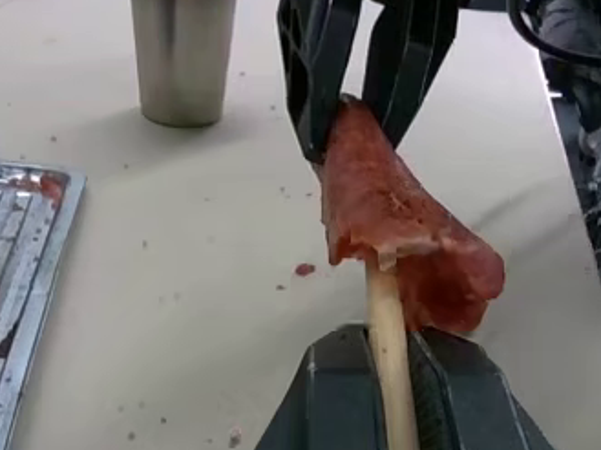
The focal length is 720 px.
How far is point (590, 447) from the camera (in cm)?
25.4
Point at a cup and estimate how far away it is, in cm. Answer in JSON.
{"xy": [185, 32], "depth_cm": 38.1}
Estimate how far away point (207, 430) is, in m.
0.230
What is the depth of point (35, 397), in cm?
23.0
